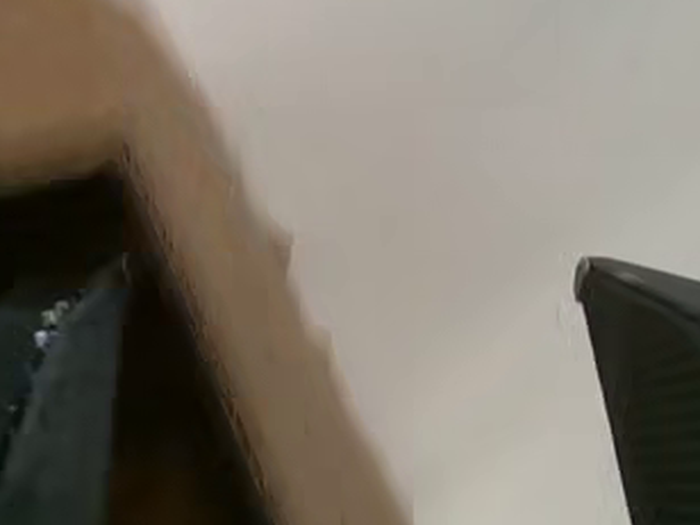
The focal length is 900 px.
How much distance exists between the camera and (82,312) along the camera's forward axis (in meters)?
0.075

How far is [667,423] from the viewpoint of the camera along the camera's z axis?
0.268 feet

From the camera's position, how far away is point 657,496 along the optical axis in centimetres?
8.5

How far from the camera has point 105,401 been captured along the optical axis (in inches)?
3.32

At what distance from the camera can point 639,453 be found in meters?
0.089

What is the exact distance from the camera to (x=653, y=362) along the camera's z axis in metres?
0.084
